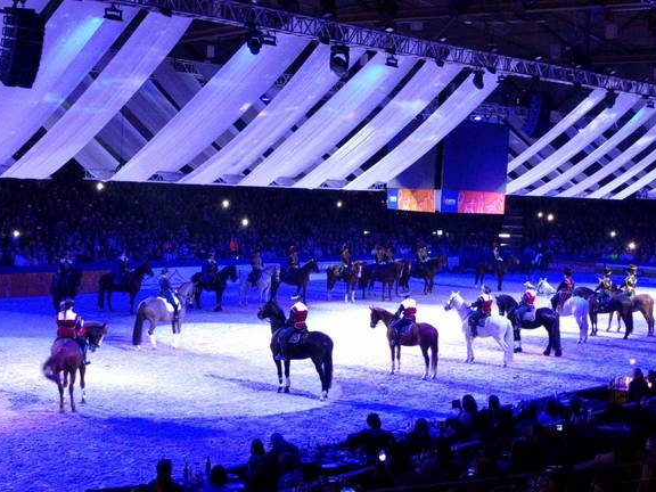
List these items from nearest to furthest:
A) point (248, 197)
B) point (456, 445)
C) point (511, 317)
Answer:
point (456, 445) < point (511, 317) < point (248, 197)

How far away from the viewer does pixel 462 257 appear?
148 feet

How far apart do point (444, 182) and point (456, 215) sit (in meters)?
13.4

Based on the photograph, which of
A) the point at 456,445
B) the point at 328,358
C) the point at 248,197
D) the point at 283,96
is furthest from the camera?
the point at 248,197

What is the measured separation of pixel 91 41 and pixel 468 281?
2193cm

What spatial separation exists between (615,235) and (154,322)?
37879 mm

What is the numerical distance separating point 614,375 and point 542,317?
2435 millimetres

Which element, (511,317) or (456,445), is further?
(511,317)

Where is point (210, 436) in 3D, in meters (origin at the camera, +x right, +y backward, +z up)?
(-1.65, -13.05, -2.68)

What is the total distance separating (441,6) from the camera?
2513 cm

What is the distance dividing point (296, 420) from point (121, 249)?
22.1 m

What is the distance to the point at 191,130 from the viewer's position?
27409 millimetres

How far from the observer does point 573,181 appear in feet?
146

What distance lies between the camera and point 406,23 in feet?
106

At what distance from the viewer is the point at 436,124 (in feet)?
110

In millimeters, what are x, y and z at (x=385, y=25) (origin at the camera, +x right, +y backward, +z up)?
(1475, -23902, 5654)

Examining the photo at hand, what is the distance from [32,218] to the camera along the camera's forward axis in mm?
33610

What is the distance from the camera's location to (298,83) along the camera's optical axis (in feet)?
89.5

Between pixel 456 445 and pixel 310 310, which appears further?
pixel 310 310

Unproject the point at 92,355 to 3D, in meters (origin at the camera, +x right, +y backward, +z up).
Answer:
(-4.80, -18.98, -2.24)

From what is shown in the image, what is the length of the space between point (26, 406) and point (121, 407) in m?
1.47

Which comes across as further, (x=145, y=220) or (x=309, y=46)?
(x=145, y=220)

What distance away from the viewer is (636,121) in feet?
124
